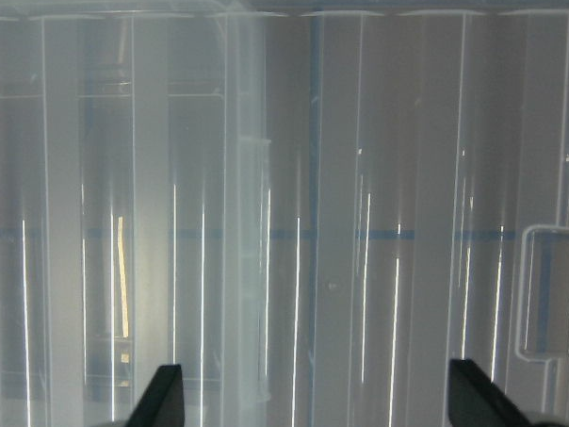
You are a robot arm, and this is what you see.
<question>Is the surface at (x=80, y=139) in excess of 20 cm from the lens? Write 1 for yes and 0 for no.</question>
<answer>1</answer>
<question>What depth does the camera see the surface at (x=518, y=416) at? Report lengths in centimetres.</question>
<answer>11.1 cm.</answer>
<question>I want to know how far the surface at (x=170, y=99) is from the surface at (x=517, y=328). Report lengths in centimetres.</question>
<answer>43.2 cm.</answer>
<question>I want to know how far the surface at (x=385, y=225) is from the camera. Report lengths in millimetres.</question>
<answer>456 mm.</answer>
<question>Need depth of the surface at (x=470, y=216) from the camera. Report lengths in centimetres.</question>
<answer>45.1 cm.</answer>
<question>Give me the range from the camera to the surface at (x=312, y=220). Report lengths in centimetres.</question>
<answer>45.9 cm.</answer>
